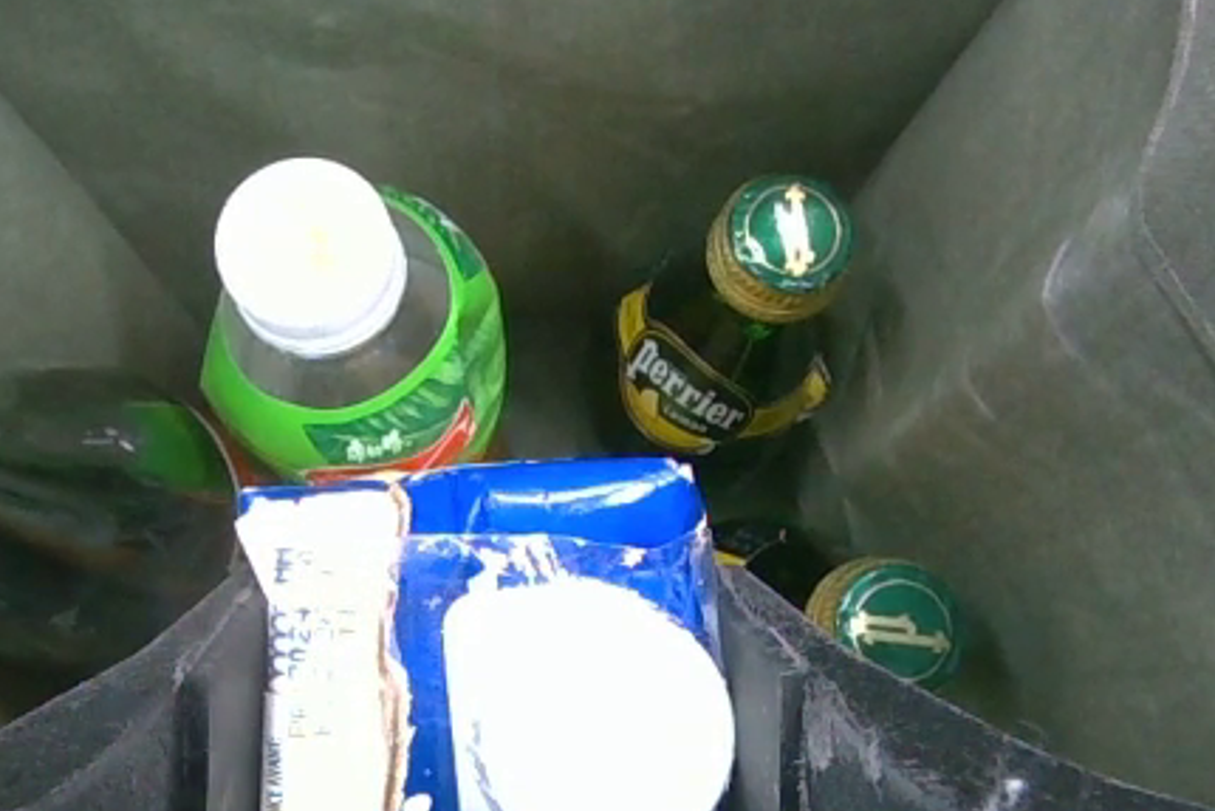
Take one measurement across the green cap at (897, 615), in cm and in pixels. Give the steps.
Actual span ≈ 2.7 cm
Opposite edges: (828, 577), (959, 649)
Span in pixels = √((959 - 828)² + (649 - 577)²) = 149 px
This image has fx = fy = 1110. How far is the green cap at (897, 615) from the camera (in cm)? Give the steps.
Depth = focal length · actual span / span in pixels = 1110 · 2.7 / 149 = 20.1 cm
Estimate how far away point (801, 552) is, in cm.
27.4
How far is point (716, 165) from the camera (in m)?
0.283
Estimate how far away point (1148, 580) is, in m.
0.174
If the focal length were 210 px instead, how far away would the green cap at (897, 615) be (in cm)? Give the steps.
Depth = focal length · actual span / span in pixels = 210 · 2.7 / 149 = 3.8 cm
